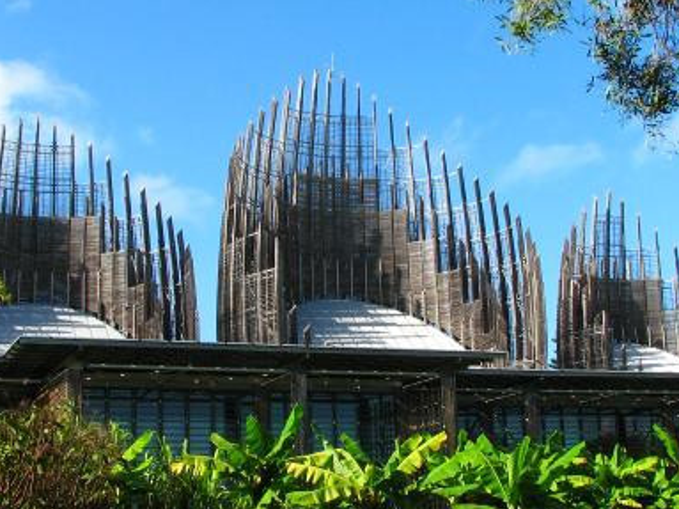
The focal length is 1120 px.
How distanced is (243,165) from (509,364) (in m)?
9.52

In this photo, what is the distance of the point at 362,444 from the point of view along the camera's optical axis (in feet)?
88.6

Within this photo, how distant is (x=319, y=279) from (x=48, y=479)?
23.3 metres

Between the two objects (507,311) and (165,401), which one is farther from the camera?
(507,311)

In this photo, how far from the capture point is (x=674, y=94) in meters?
12.1

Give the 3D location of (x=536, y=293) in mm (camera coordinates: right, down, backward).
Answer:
(5655, 1122, -31978)

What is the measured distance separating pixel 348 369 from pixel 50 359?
20.4ft

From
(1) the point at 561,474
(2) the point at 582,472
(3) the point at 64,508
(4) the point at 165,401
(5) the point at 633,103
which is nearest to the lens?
(3) the point at 64,508

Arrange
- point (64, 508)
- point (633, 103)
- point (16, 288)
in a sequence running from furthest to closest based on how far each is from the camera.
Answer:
point (16, 288) → point (633, 103) → point (64, 508)

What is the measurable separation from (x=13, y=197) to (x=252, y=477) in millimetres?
17319

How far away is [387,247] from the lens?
33.1 metres

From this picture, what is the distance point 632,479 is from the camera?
2065 cm

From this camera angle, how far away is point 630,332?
37243 millimetres

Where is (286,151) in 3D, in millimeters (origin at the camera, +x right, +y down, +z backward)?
(-1519, -2937, -32069)

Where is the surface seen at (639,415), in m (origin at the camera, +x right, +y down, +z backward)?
(8.66, 4.66, -32.02)

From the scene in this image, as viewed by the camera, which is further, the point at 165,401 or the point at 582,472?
the point at 165,401

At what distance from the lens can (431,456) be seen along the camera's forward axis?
16378 mm

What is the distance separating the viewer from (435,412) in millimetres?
25196

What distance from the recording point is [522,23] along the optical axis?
12.4 meters

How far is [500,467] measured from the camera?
1584 centimetres

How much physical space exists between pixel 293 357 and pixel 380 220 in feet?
35.2

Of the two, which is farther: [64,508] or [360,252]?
[360,252]

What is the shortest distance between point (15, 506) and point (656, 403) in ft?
84.1
